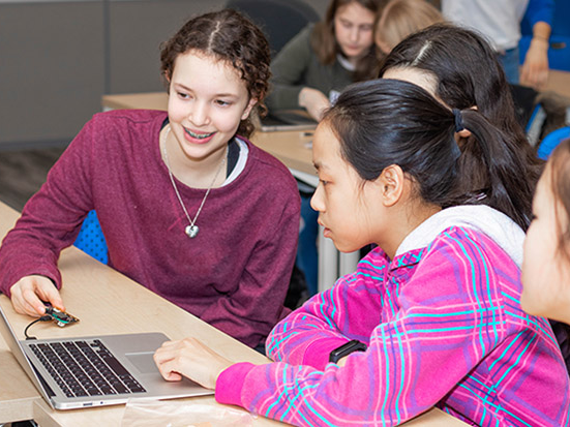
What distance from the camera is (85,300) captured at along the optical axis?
56.5 inches

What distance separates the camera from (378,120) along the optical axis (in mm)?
1152

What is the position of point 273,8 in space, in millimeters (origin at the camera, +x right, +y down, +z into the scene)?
(-51, -911, 3740)

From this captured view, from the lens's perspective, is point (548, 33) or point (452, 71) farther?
point (548, 33)

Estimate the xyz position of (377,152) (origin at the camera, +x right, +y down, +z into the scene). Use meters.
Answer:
(0.13, -0.08, 1.15)

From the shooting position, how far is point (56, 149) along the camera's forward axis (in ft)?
16.6

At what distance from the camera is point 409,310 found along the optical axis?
3.33 feet

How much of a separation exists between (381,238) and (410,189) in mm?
89

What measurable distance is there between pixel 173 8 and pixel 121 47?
410 millimetres

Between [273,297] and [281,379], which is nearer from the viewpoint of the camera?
[281,379]

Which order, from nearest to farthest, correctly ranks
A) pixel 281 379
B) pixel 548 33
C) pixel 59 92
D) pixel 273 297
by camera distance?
pixel 281 379 < pixel 273 297 < pixel 548 33 < pixel 59 92

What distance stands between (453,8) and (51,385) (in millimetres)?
2722

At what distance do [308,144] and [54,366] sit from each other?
63.5 inches

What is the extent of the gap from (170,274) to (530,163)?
0.72 meters

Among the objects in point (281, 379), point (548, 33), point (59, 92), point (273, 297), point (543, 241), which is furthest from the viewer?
point (59, 92)

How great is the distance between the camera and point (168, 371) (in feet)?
3.70

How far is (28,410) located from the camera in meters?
1.09

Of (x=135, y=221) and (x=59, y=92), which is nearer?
(x=135, y=221)

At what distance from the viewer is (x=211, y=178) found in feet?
5.43

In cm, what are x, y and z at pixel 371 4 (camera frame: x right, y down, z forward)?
(32, -76, 307)

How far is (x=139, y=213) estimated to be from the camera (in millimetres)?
1665

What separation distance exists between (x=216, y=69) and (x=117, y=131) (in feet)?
0.85

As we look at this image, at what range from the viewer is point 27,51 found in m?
4.87
